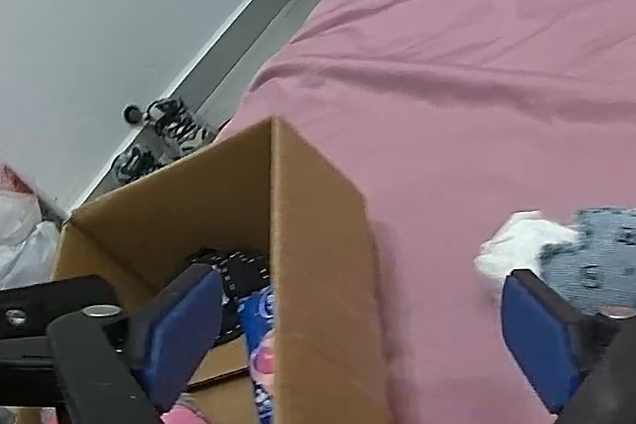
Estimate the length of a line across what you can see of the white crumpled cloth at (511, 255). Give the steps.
Actual span ~ 3.9 cm
Edge pixels: (484, 280), (552, 220)
Span in the image = sqrt((552 - 484)**2 + (280 - 220)**2) = 91 px
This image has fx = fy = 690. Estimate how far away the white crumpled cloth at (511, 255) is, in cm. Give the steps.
Distance = focal length * actual span / span in the image = 690 * 3.9 / 91 = 29.6 cm
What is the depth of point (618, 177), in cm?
31.4
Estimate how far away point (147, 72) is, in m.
1.48
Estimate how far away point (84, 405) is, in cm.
6.7
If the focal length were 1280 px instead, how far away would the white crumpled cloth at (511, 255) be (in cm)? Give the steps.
Distance = focal length * actual span / span in the image = 1280 * 3.9 / 91 = 54.9 cm
